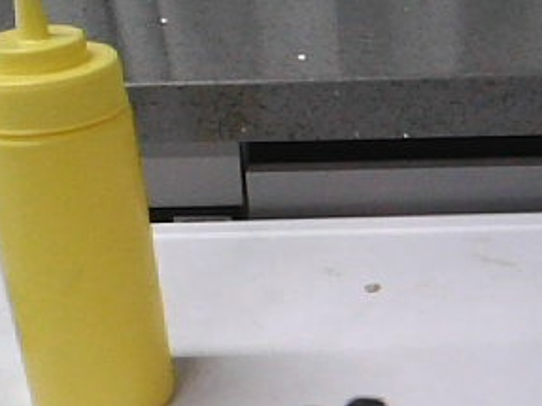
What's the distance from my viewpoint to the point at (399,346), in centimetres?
46.3 centimetres
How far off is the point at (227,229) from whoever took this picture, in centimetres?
60.1 centimetres
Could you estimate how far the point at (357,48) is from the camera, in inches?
24.4 inches
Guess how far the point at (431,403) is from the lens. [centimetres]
41.9 centimetres
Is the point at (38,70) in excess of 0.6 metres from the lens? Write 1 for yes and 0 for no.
0
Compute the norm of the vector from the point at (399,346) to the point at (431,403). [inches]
1.9 inches
